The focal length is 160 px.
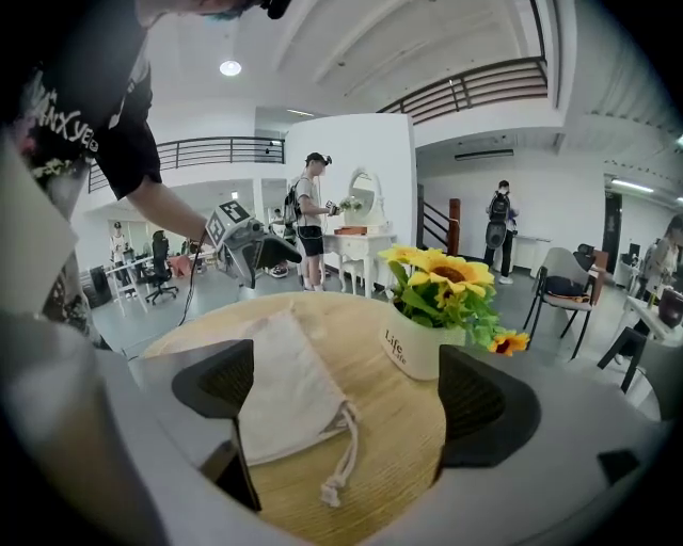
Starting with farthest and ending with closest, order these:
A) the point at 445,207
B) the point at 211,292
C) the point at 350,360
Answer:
the point at 445,207
the point at 211,292
the point at 350,360

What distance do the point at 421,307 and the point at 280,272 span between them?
9.822 feet

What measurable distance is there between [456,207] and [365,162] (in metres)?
1.685

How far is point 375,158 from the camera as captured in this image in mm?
1696

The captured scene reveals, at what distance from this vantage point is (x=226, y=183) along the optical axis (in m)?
3.995

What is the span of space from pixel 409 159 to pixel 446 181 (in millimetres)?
2725

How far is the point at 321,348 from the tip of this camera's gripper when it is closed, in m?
0.163

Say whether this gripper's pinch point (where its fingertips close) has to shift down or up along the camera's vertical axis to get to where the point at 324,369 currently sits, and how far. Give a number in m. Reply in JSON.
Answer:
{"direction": "down", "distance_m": 0.081}

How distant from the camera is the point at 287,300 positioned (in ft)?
1.376

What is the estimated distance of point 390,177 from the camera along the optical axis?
1615 mm

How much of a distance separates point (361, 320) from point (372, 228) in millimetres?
1589

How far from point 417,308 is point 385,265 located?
1757mm

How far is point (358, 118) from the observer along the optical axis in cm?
169.3

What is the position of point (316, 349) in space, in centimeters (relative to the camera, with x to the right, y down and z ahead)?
(-4.5, 13.3, 24.4)

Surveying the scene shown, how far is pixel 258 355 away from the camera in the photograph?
222 millimetres

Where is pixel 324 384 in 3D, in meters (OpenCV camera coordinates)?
(-0.023, 0.140, 0.168)

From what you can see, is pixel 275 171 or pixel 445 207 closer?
pixel 445 207

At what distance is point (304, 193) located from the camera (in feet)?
4.903

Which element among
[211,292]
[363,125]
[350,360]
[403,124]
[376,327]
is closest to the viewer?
[350,360]

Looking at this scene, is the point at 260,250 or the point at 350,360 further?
the point at 260,250

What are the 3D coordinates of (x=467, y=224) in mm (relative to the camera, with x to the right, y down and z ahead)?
(2808, -977, 3088)

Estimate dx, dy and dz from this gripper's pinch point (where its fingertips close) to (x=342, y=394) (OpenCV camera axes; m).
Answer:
(0.005, 0.085, 0.044)

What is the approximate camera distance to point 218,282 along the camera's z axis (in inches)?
110.40

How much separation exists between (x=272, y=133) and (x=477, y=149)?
6.817 m

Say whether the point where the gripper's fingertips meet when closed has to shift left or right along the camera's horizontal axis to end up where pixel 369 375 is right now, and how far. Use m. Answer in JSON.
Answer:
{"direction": "right", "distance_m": 0.041}

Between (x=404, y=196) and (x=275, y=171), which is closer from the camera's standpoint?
(x=404, y=196)

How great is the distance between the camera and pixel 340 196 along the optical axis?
2.384 metres
